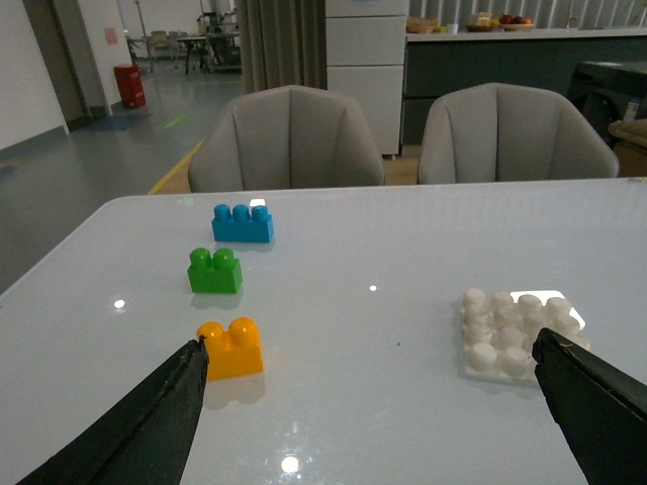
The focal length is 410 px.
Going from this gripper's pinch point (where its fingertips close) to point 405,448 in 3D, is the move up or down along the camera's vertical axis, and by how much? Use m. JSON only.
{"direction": "down", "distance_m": 0.153}

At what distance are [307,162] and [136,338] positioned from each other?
0.695 meters

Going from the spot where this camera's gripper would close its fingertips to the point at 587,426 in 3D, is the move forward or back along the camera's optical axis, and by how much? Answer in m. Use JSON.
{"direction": "back", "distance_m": 0.019}

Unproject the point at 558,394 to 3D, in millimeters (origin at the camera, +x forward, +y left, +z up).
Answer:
(91, -53, -33)

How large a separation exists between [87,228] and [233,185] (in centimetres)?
37.7

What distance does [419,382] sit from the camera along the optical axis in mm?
409

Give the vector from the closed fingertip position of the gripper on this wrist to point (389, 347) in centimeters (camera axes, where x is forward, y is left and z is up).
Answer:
(35.4, -6.6, -9.0)

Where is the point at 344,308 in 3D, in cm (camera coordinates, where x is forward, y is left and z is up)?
(52.2, -2.7, -7.8)

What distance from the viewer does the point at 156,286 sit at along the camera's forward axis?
0.581 m

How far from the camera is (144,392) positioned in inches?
3.06

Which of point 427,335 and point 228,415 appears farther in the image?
point 427,335

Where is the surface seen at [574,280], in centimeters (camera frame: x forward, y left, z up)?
(55.5, -34.9, -4.4)

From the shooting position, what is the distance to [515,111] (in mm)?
1028

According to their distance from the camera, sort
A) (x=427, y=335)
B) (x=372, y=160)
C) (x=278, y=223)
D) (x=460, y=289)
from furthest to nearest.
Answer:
(x=372, y=160) → (x=278, y=223) → (x=460, y=289) → (x=427, y=335)

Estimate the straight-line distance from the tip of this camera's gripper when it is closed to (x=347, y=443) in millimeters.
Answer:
296

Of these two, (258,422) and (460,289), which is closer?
(258,422)

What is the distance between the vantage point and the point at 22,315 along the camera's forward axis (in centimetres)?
53.7

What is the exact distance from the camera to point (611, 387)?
7.6 cm

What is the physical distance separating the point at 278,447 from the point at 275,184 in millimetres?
823

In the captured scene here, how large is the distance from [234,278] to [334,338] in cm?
16.1

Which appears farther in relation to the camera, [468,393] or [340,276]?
[340,276]

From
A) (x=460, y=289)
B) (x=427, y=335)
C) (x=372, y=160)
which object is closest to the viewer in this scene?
(x=427, y=335)

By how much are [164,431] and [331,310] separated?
445 millimetres

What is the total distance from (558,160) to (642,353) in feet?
2.346

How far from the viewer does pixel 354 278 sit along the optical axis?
22.95 inches

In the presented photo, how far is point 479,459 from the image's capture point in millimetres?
337

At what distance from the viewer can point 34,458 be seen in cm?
35.5
